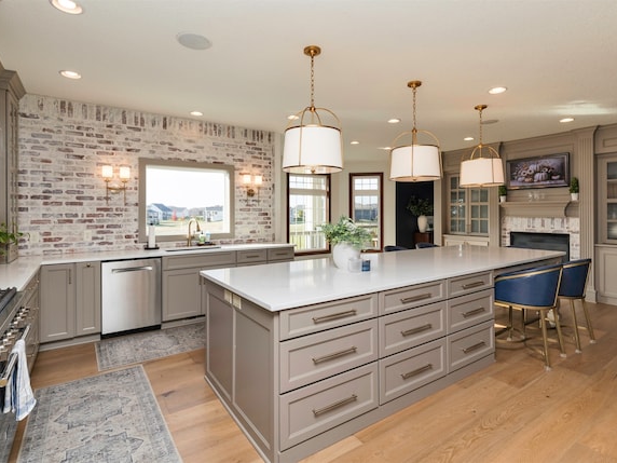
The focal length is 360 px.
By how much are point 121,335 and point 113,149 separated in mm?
2203

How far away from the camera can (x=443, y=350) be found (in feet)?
8.82

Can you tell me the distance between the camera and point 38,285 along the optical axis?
3.29 metres

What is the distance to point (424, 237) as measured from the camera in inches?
348

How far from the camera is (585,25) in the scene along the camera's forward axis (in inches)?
95.7

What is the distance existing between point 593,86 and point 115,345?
551 centimetres

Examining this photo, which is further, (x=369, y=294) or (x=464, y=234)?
(x=464, y=234)

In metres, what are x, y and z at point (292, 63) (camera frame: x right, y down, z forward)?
(-0.13, -1.44, 3.09)

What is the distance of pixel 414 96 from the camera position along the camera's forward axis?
384cm

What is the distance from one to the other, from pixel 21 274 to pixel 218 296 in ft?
5.31

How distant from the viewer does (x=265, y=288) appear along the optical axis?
2.17m

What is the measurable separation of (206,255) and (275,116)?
2004mm

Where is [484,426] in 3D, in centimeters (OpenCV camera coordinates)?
(111, 123, 224)

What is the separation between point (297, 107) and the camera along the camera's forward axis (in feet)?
14.3

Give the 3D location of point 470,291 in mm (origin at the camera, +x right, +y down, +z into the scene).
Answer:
(1318, 490, 2886)

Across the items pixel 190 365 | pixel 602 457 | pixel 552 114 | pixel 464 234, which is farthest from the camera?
pixel 464 234

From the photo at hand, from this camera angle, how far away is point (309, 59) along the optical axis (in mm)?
3032

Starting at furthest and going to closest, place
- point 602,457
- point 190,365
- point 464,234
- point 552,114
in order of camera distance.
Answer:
point 464,234 → point 552,114 → point 190,365 → point 602,457

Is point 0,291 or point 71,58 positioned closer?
point 0,291

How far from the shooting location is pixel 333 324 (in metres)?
2.06

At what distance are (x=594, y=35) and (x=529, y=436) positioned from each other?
9.15 feet

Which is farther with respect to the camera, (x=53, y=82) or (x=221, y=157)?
(x=221, y=157)

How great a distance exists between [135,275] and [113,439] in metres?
2.11
